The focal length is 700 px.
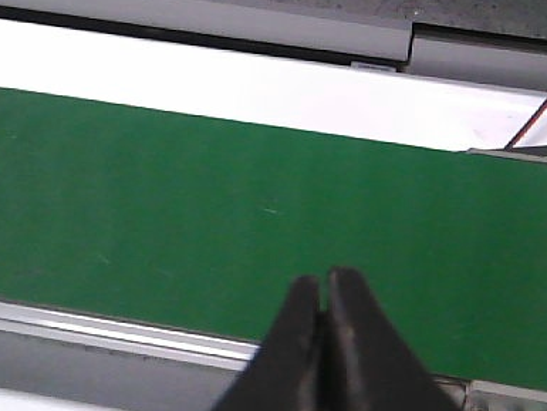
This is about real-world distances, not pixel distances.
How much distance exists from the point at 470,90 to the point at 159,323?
356 mm

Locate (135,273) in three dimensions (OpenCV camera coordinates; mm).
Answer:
(-63, 31, 331)

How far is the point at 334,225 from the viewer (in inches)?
13.97

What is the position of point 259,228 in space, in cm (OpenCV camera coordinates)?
(-0.7, 1.1, 35.2)

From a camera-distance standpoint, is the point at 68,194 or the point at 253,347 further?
the point at 68,194

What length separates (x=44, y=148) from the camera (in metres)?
0.395

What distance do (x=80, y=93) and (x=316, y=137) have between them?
9.17 inches

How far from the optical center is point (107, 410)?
1.185 ft

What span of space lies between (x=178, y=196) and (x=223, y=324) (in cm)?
8.4

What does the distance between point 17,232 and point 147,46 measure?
11.48 inches

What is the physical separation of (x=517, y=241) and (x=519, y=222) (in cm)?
1.3

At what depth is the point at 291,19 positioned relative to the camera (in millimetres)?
577

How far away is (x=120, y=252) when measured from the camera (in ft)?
1.117

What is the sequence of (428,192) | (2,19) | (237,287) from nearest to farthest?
(237,287), (428,192), (2,19)

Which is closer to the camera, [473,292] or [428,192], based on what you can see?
[473,292]

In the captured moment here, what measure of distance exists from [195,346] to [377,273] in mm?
89

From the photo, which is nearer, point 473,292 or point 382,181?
point 473,292

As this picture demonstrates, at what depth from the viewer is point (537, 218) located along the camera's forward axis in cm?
36.0

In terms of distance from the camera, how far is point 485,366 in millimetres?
296

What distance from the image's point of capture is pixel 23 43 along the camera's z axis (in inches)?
23.55

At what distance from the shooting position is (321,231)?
352mm

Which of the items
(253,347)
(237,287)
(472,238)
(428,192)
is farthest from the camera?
(428,192)

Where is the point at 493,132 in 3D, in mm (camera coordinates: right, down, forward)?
(167, -55, 521)
